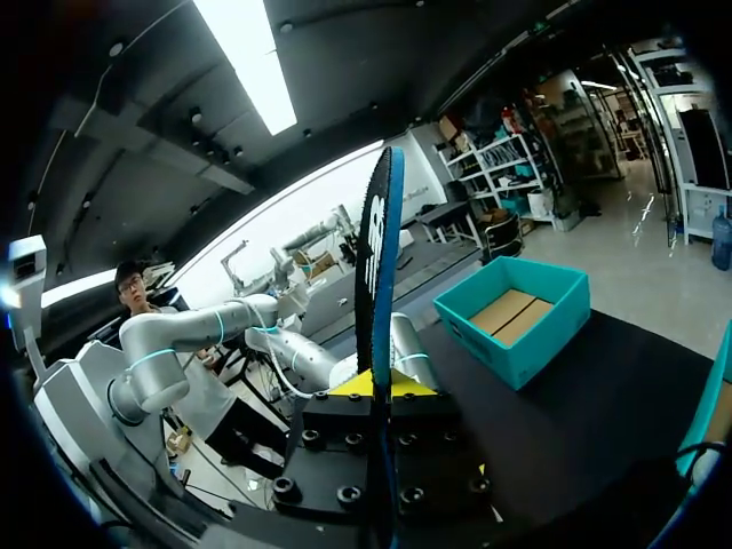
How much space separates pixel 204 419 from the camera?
829 millimetres

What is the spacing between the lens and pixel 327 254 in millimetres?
4472

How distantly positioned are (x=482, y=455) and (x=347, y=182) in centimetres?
493.2

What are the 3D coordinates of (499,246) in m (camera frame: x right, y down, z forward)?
(0.794, -0.240, 1.514)

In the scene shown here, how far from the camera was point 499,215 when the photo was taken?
3.470 meters

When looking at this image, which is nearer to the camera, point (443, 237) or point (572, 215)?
point (572, 215)

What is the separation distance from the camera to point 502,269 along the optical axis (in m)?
0.764

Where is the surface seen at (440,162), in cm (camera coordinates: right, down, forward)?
(122.3, -254.1, 462.7)

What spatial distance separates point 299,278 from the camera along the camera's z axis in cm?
447.4

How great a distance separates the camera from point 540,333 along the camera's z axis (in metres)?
0.409

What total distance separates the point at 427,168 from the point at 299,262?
130.44 inches

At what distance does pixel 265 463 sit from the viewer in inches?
40.81

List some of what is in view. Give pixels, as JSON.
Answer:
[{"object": "insole", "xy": [378, 343]}]

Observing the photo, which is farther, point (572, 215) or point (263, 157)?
point (263, 157)

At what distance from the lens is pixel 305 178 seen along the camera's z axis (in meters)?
4.302

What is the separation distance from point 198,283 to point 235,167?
2.801 metres

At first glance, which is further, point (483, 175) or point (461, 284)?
point (483, 175)

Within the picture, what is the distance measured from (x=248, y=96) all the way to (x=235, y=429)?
7.112 ft
